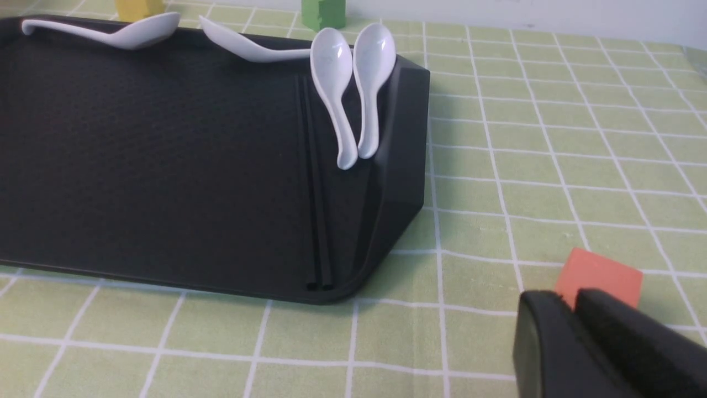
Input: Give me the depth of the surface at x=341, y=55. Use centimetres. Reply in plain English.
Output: The surface at x=341, y=55 sits 43.5 centimeters from the camera.
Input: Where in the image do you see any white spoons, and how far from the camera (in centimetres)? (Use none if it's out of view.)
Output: x=370, y=83, 42.0 centimeters
